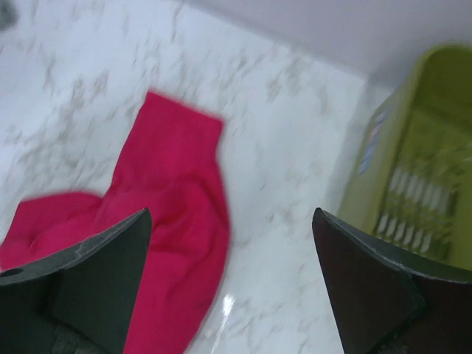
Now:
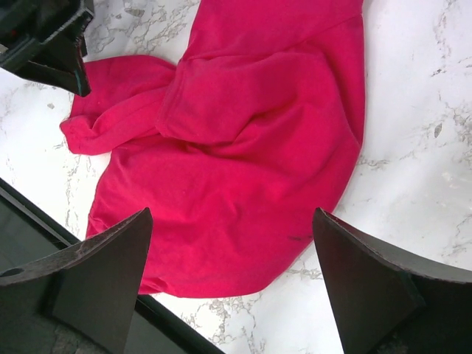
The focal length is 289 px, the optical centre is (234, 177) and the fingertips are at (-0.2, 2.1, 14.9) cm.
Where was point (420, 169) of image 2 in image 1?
[269, 244]
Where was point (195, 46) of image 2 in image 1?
[116, 183]
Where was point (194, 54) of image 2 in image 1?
[116, 188]
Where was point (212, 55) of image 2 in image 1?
[128, 188]
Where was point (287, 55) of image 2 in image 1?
[178, 185]
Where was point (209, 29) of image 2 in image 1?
[126, 173]
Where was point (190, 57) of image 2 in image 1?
[113, 190]
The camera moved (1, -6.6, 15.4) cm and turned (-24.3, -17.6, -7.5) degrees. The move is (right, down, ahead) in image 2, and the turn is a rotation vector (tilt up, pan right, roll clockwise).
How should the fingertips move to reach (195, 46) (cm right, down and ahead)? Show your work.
In image 1: (116, 183)
Lens distortion: small
Without the rotation = (116, 183) rotated by (24.3, 17.6, 7.5) degrees = (214, 47)
Parallax in x = 214 - 195 = 19 px
Pixels from centre = 214 - 234 = -20 px
Depth = (focal length × move right - pixels from centre × move ahead) / parallax = (289 × 1 - (-20) × 15.4) / 19 = (289 - (-308)) / 19 = 597 / 19 = 31.4 cm
Right of the camera ≈ -4.3 cm
Down from the camera ≈ -14.4 cm
From the fingertips = (right, down, depth) - fingertips = (-4.3, -14.4, 31.4) - (-0.2, 2.1, 14.9) = (-4.1, -16.5, 16.5) cm
If I closed now, would that point be between the fingertips? no
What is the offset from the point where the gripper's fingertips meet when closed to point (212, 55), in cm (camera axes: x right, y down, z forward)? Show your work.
In image 1: (128, 188)
Lens distortion: small, but the point shifts too little to triangulate reliably
Estimated depth ≈ 29.4 cm
Right of the camera = (x - centre x) × depth / focal length = (212 - 234) × 29.4 / 289 = -2.2 cm
Down from the camera = (y - centre y) × depth / focal length = (55 - 177) × 29.4 / 289 = -12.4 cm
From the fingertips = (right, down, depth) - fingertips = (-2.2, -12.4, 29.4) - (-0.2, 2.1, 14.9) = (-2.0, -14.5, 14.5) cm
If I closed now, would that point be between the fingertips? no
